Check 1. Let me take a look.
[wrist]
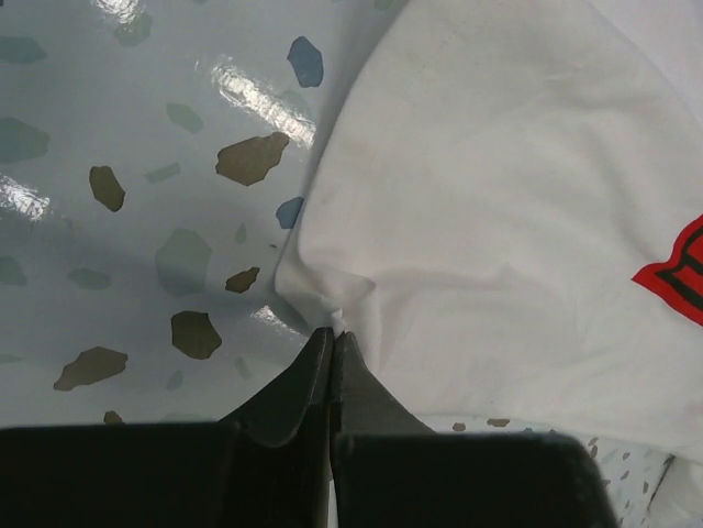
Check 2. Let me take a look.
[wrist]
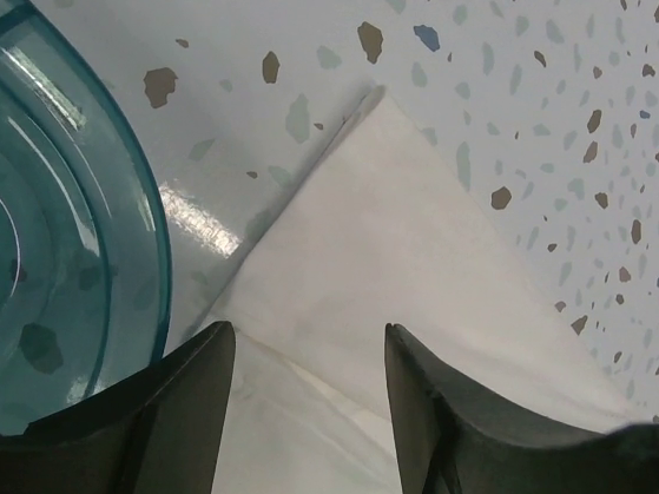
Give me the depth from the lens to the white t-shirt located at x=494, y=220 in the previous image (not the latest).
approximately 0.202 m
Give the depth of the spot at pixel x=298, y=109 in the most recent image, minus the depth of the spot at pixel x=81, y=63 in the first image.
0.102 m
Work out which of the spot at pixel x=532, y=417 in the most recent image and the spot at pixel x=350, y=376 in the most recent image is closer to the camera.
the spot at pixel x=532, y=417 in the most recent image
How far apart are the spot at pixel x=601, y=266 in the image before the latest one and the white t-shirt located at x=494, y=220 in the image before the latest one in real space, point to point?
approximately 0.094 m
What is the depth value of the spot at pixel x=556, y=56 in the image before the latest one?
approximately 0.180 m
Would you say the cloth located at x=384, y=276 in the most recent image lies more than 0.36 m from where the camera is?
no
